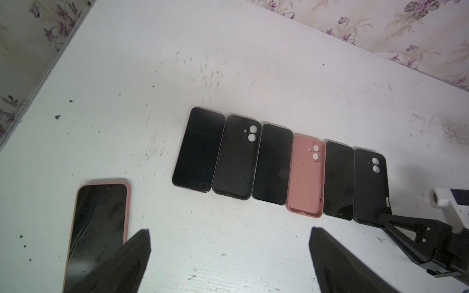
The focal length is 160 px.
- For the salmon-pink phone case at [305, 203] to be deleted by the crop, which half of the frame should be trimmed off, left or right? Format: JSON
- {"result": "right"}
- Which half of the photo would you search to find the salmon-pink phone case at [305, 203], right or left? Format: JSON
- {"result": "right"}
